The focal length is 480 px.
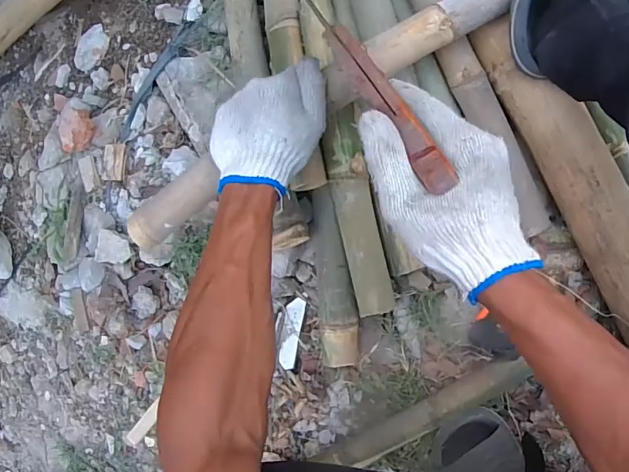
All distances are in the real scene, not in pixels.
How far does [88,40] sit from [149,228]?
0.40 meters

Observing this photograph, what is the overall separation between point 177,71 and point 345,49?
36.4 centimetres

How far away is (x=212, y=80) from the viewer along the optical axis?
0.60 metres

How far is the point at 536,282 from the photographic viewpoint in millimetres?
279

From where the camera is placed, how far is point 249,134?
0.42m

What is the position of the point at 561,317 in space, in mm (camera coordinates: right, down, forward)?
(147, 50, 257)

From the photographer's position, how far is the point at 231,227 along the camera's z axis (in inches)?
14.88

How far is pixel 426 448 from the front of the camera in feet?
1.81

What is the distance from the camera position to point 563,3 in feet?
1.16

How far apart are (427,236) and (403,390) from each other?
329 millimetres

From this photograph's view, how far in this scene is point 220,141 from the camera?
435 mm

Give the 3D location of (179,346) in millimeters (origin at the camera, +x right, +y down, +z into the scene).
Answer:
(-97, 74, 316)

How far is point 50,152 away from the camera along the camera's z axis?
0.68 metres

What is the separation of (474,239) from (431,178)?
48 millimetres

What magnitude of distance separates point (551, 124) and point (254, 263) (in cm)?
33.1

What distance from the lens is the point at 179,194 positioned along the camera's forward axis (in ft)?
1.56

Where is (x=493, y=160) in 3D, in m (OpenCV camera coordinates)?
(0.114, -0.050, 0.288)
